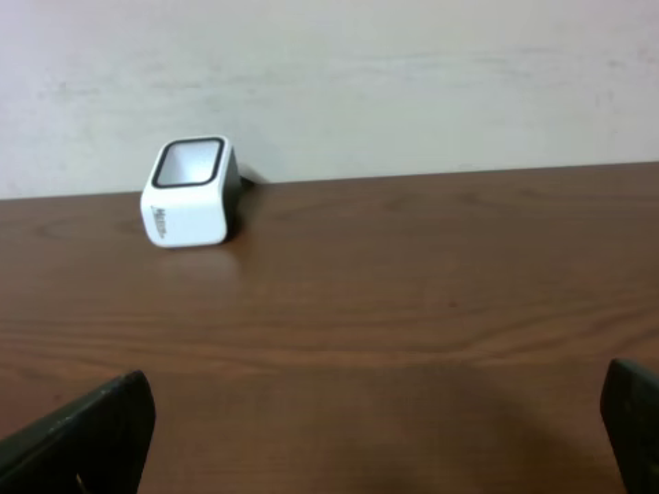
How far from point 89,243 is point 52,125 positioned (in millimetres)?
198

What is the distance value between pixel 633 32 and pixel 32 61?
0.732m

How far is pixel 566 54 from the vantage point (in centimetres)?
51.1

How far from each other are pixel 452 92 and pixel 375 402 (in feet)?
1.343

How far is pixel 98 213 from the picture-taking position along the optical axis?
0.619 meters

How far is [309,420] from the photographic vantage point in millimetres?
293

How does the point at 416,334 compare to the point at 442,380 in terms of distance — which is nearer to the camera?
the point at 442,380

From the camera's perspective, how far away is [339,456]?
268 mm

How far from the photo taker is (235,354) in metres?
0.356

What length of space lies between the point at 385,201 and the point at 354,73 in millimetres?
161

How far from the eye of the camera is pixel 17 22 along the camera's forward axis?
1.835ft

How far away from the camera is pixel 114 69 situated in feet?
1.885

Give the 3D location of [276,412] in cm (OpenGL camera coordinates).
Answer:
(-3.4, -11.1, -30.2)

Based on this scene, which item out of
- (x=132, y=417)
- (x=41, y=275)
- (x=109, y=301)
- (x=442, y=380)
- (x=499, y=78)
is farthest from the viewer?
(x=499, y=78)

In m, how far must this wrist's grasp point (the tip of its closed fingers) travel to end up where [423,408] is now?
0.213

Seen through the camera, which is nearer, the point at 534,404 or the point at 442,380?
the point at 534,404

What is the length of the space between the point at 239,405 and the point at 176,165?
0.996ft

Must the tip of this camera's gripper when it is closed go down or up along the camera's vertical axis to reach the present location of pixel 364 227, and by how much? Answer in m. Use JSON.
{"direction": "up", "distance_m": 0.057}

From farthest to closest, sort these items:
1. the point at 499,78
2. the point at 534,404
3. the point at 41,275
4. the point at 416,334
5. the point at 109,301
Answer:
the point at 499,78
the point at 41,275
the point at 109,301
the point at 416,334
the point at 534,404

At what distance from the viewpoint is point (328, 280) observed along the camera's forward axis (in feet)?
1.388

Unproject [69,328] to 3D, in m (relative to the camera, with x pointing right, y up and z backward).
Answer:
(-0.227, -0.072, -0.412)

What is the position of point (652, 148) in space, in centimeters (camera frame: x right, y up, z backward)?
(43.5, 13.2, -55.7)

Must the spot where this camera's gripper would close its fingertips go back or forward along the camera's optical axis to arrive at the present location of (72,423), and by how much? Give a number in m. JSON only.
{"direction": "back", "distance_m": 0.019}

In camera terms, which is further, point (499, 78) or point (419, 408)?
point (499, 78)

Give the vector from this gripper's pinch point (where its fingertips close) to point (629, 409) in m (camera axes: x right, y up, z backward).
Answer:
(0.049, 0.003, 0.014)

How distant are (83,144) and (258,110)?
0.824 feet

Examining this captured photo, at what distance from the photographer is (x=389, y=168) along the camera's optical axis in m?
0.607
